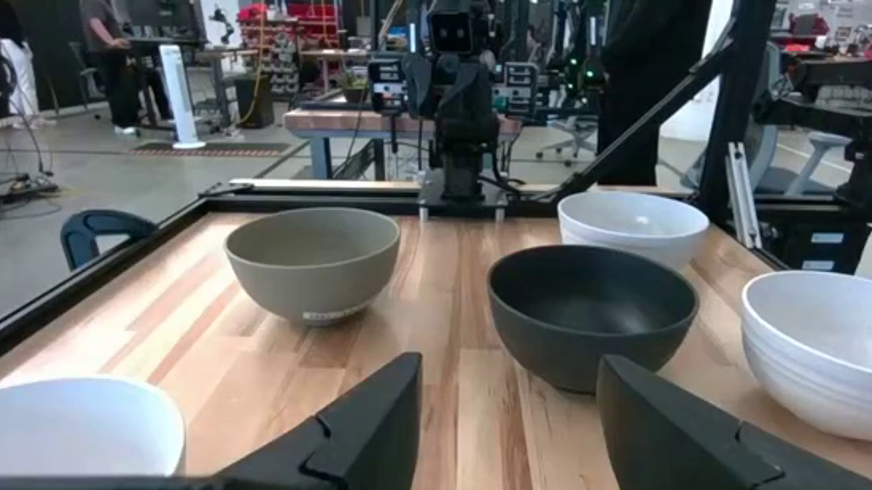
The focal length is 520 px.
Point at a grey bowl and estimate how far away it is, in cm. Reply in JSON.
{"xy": [301, 239], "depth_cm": 51.6}
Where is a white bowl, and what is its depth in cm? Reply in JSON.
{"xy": [64, 427], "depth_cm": 26.3}
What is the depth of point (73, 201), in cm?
343.8
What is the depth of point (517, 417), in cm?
35.7
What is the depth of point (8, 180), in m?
3.501
